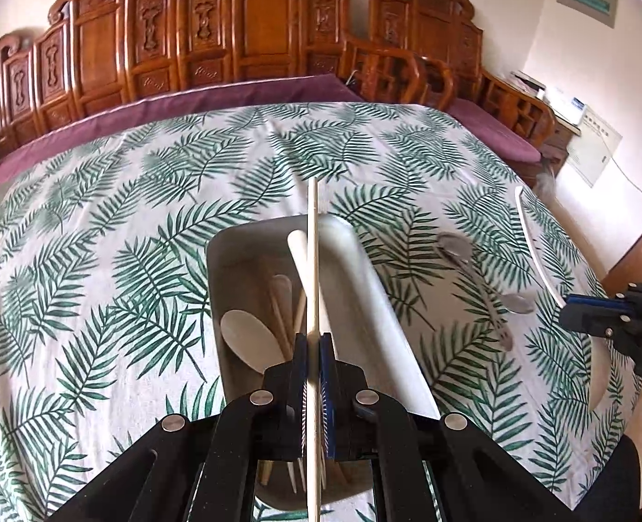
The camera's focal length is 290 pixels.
Operator: distance from camera to the bin at pixel (222, 252), in mm? Leave out the unit.
Robot: 223
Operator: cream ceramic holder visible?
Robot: No
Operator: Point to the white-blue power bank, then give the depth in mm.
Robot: White-blue power bank not found
